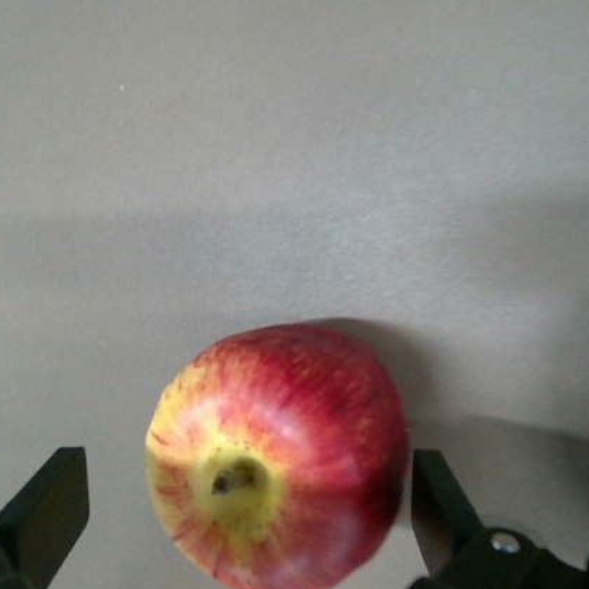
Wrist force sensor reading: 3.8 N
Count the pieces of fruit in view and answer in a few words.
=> One piece of fruit
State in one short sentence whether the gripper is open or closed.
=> The gripper is open.
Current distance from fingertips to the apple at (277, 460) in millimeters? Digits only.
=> 40
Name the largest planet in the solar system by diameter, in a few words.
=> Jupiter
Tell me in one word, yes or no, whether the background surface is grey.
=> Yes
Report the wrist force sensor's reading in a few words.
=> 3.8 N
